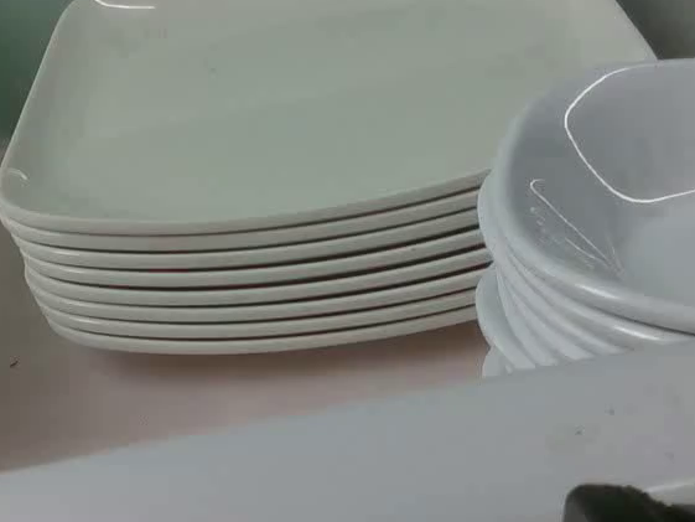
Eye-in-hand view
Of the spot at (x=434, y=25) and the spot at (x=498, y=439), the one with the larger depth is the spot at (x=434, y=25).
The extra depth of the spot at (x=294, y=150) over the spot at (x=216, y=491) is 26.2 centimetres.
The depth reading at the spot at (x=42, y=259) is 36.9 centimetres.
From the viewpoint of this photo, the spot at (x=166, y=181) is 39.9 centimetres away.
